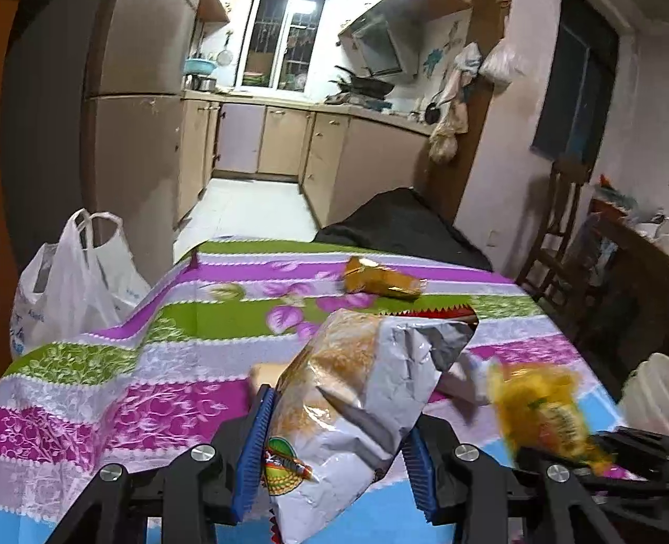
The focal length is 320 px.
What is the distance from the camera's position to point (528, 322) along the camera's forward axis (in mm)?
446

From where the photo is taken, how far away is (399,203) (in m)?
1.539

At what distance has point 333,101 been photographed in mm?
2105

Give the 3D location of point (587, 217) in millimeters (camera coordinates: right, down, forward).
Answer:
(1717, -431, 1675)

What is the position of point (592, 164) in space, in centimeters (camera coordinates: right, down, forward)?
(182.4, -83.7, 165.6)

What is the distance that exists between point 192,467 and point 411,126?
174.9 cm

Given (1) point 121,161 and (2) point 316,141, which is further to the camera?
(2) point 316,141

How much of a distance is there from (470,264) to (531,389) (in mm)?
1232

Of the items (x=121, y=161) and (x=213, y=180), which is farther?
(x=213, y=180)

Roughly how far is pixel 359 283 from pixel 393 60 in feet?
7.580

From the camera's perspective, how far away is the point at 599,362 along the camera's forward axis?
103.0 cm

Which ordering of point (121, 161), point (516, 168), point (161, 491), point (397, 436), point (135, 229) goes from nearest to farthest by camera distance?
point (161, 491) → point (397, 436) → point (121, 161) → point (135, 229) → point (516, 168)

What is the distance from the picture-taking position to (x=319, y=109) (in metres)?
2.157

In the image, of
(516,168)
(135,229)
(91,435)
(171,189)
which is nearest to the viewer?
(91,435)

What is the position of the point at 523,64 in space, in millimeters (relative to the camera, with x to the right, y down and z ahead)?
(945, -1096, 1172)

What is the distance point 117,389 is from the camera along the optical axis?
0.724 ft

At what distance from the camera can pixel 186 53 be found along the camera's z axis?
873mm

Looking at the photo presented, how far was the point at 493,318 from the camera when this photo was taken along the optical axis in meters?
0.432

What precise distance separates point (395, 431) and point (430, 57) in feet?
7.649

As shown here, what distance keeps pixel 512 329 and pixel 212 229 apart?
1746 mm

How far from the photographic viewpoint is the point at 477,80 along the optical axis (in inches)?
49.86

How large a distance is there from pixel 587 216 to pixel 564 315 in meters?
0.982

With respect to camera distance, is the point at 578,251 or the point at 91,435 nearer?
the point at 91,435
